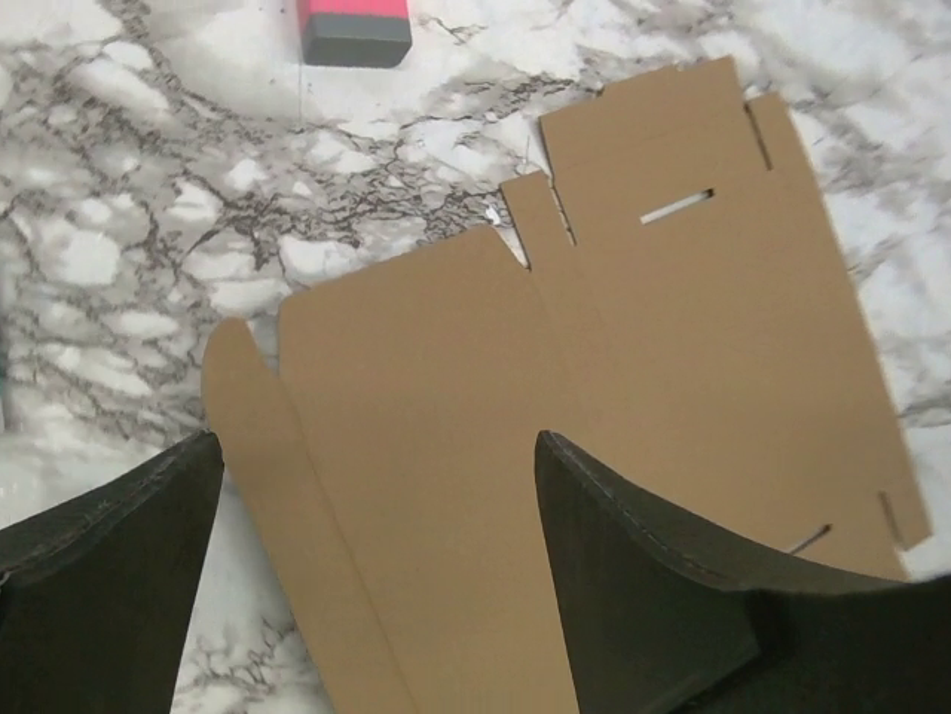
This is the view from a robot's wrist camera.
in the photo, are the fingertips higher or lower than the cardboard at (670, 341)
The fingertips are lower in the photo.
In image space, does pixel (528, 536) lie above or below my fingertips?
In the 2D image, pixel (528, 536) is below the fingertips.
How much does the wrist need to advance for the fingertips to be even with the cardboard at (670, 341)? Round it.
That'd be 0.14 metres.
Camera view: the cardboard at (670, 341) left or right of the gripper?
right
